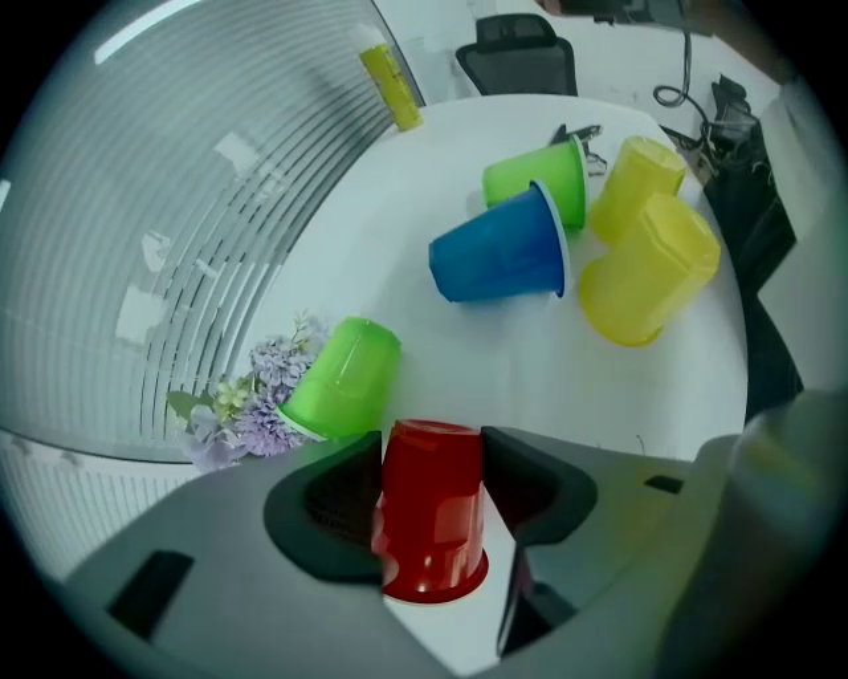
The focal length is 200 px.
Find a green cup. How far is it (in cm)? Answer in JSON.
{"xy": [343, 377], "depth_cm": 10.8}
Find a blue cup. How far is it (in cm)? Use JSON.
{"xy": [501, 249], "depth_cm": 9.6}
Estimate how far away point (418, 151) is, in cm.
25.9
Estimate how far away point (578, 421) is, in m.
0.103
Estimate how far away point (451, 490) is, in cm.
6.6
